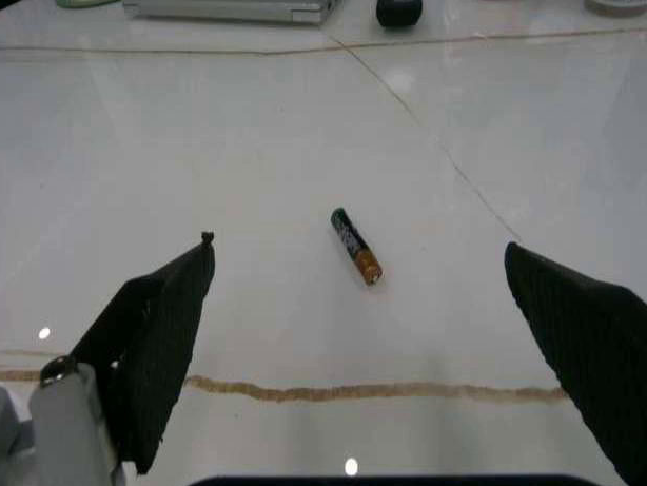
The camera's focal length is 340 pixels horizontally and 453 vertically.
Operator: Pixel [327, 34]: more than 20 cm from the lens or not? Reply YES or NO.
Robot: YES
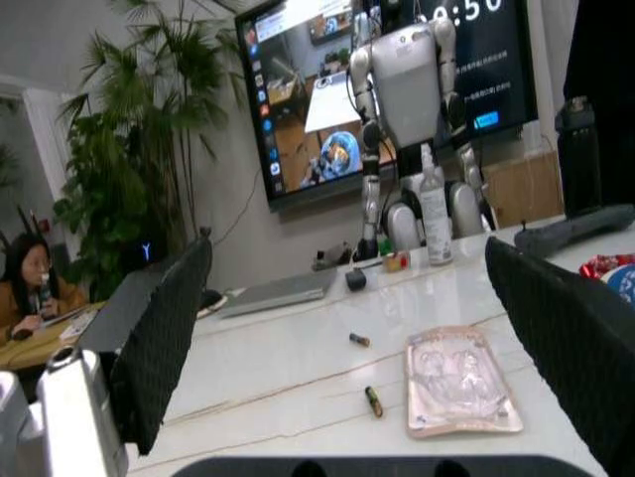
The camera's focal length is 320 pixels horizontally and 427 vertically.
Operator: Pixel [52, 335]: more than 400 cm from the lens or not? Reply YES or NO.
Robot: NO
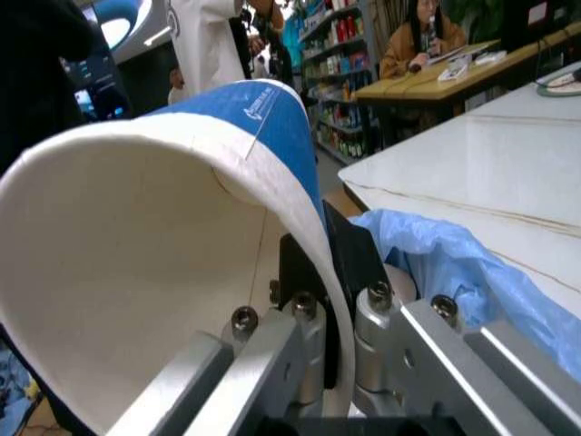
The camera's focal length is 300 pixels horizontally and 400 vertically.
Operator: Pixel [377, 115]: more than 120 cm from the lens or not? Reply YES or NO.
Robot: YES
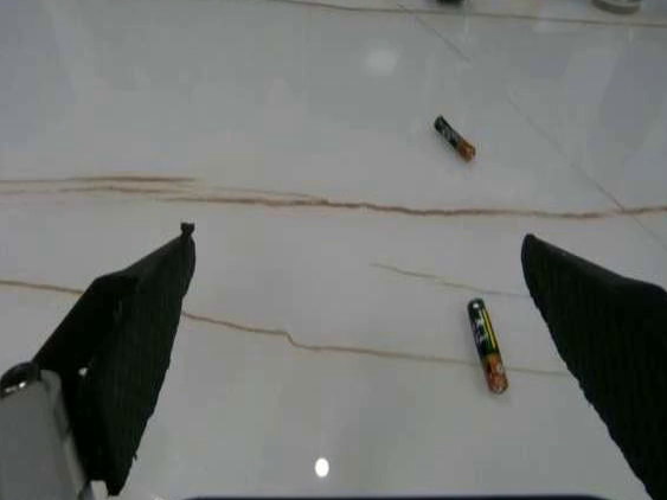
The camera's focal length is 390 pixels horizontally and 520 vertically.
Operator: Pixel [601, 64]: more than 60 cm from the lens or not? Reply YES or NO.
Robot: NO
